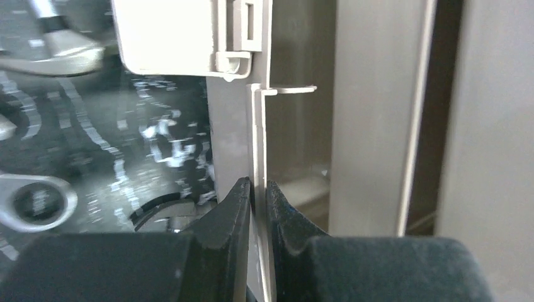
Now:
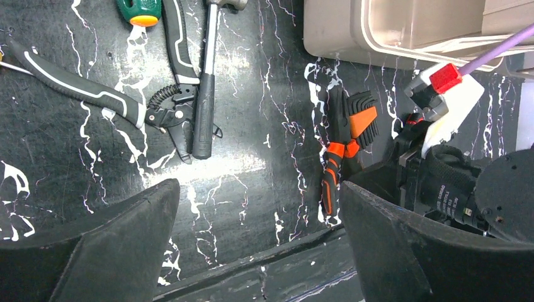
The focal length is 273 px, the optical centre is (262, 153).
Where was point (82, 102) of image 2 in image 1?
out of view
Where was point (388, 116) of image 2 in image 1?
hidden
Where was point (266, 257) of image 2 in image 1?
out of view
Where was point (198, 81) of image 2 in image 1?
out of view
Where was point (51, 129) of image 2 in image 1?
out of view
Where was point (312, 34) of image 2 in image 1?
hidden
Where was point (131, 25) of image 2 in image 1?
out of view
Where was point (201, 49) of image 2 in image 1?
out of view
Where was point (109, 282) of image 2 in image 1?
on the gripper
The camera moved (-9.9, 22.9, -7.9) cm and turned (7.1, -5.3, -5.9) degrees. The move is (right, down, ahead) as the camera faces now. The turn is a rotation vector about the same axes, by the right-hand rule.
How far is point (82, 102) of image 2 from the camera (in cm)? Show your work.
In image 1: out of view, so can't triangulate
Depth: about 22.6 cm
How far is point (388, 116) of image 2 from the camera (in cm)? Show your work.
In image 1: hidden, so can't triangulate
Depth: about 39.2 cm
